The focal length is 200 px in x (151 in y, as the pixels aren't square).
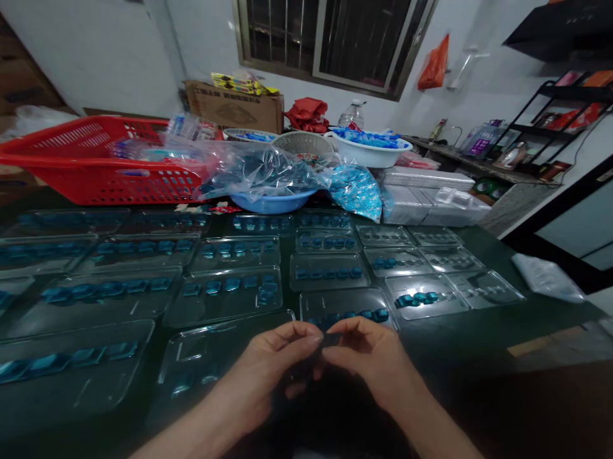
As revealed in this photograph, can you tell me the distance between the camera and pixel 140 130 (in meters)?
0.79

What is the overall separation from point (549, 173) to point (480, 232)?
45.21 inches

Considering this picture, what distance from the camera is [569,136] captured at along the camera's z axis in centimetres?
94.1

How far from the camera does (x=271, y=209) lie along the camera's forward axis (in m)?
0.54

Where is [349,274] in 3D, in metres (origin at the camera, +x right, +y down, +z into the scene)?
(0.090, 0.124, 0.407)

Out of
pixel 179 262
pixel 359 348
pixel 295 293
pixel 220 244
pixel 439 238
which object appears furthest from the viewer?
pixel 439 238

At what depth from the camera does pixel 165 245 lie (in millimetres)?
462

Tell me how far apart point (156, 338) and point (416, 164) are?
3.026ft

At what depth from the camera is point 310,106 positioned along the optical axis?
43.04 inches

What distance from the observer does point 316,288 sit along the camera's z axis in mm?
378

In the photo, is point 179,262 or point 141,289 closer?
point 141,289

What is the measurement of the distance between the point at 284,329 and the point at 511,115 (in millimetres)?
2085

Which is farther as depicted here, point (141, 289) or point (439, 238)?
point (439, 238)

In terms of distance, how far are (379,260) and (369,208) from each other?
9.09 inches

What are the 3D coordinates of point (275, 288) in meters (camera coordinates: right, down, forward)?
(-0.049, 0.137, 0.374)

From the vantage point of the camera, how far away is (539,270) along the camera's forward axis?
406 mm

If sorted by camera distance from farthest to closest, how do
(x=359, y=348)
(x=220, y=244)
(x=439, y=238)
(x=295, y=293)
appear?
(x=439, y=238)
(x=220, y=244)
(x=295, y=293)
(x=359, y=348)

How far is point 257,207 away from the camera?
0.52 meters

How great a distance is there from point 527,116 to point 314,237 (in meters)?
1.83

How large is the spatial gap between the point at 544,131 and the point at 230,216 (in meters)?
1.96

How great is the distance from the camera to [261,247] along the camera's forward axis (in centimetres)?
46.7

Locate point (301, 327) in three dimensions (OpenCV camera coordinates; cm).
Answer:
(-0.3, 14.9, 24.2)

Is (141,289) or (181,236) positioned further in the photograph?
(181,236)
